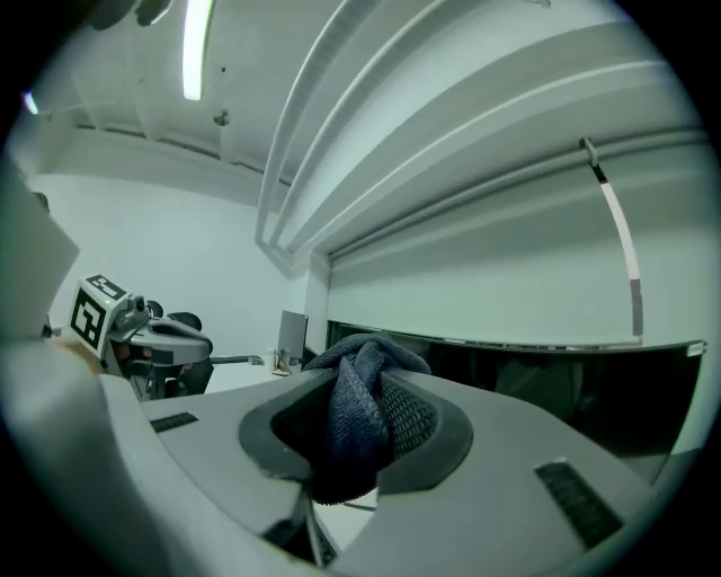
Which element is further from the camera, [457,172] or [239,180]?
[239,180]

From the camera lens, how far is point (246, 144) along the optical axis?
5.369ft

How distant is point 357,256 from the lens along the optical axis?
1.265 m

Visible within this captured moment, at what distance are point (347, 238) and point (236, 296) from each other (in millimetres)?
1512

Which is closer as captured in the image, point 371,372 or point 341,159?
point 371,372

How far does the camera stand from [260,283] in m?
1.925

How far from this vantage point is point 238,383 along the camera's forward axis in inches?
32.10

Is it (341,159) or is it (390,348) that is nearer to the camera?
(390,348)

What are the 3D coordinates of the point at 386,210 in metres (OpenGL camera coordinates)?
(0.147, 0.407, -0.864)

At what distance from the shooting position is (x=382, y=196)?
765 millimetres

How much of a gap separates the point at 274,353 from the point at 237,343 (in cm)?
90.3

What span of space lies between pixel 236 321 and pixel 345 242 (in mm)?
1552

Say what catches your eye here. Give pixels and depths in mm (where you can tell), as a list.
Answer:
- monitor (293, 333): 964 mm
- cloth (357, 417)

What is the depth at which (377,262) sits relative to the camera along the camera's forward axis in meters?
1.062

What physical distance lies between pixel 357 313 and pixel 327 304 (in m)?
0.488

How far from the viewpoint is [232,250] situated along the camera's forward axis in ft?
5.772

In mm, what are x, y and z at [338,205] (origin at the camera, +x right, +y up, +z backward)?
(-154, 584, -1166)

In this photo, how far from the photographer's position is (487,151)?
410 mm
